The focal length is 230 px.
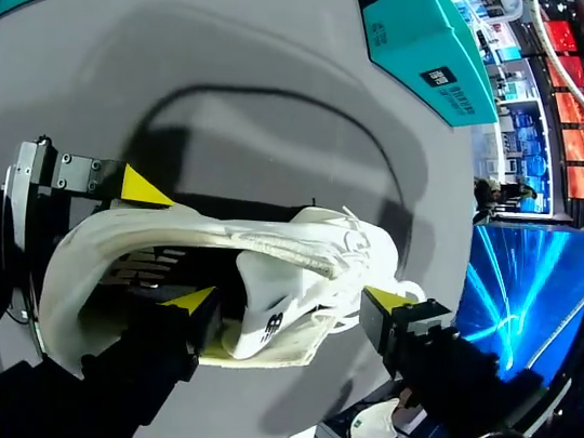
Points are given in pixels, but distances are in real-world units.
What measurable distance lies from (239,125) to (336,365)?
13.02 inches

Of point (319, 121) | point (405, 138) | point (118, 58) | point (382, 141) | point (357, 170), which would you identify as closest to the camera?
point (118, 58)

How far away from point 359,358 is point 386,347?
29.8cm

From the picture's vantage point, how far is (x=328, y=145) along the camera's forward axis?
0.24 m

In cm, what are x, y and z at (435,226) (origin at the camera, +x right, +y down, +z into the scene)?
(29.8, 1.9, 41.0)

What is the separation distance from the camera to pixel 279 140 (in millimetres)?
205

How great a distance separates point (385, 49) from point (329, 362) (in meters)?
0.45

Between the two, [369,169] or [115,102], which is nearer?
[115,102]

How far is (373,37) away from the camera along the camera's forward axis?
0.828ft

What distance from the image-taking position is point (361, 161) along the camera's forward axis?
26.7 centimetres

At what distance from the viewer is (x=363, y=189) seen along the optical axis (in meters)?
0.27

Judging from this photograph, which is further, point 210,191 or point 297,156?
point 297,156

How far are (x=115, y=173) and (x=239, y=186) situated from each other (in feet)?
0.35

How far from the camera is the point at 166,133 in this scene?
0.494ft

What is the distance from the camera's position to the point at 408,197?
33.5cm

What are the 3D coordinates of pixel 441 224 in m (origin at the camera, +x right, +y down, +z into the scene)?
(0.332, 0.016, 0.431)

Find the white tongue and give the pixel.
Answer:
(265, 301)

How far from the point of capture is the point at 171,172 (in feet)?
0.52
